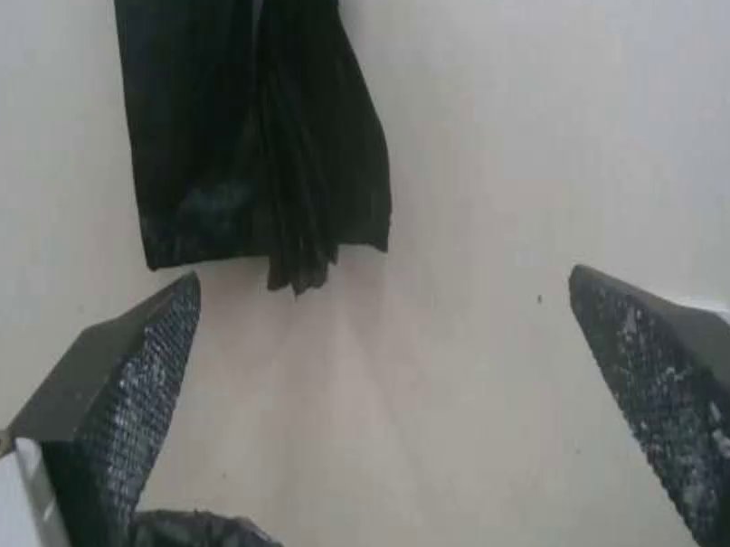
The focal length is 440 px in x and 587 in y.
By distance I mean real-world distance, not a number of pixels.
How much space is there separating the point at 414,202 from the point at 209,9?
0.835 ft

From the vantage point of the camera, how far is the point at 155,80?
401 millimetres

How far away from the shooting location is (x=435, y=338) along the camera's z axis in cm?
52.8

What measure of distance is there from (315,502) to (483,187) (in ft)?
1.217

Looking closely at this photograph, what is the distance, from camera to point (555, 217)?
1.617ft

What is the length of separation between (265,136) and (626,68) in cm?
37.3

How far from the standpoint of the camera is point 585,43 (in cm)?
45.5

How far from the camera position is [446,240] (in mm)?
504

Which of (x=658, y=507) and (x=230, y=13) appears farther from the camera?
(x=658, y=507)

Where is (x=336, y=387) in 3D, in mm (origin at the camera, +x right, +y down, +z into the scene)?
(-36, 107, 549)

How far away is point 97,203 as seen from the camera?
1.713 feet

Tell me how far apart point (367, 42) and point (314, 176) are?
12.4cm

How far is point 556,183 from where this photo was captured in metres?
0.485

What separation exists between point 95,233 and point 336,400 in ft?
1.112

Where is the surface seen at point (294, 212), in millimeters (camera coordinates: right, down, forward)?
(-74, -48, 457)

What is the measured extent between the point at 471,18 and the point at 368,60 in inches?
4.33

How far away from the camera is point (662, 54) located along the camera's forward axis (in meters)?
0.454

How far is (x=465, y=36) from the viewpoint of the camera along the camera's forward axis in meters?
0.459

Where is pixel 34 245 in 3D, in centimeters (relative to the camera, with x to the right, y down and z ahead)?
(-42.3, -2.7, 53.9)
